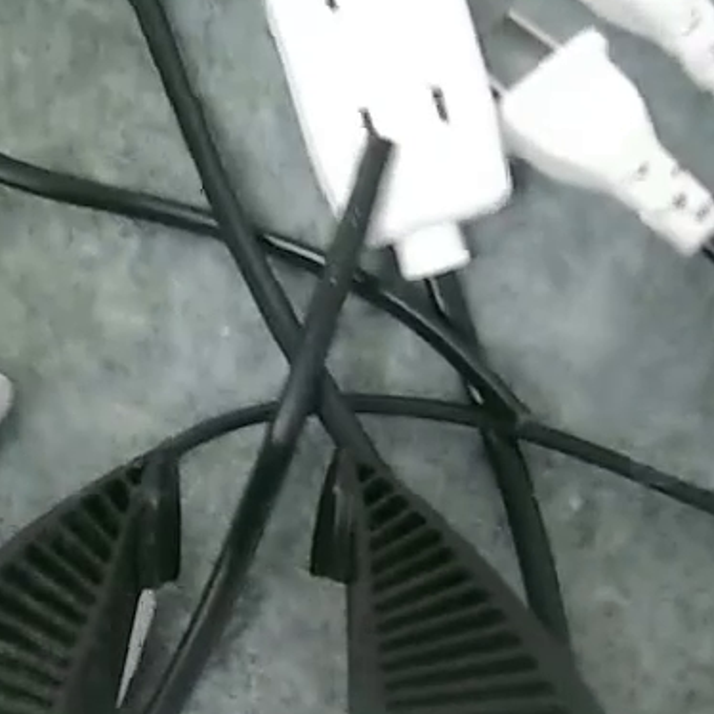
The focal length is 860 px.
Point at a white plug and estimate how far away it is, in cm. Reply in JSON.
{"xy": [596, 123], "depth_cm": 14.2}
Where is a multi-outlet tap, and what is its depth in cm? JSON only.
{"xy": [386, 56], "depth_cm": 13.9}
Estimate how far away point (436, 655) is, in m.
0.089
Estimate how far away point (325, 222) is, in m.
0.158
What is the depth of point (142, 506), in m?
0.113
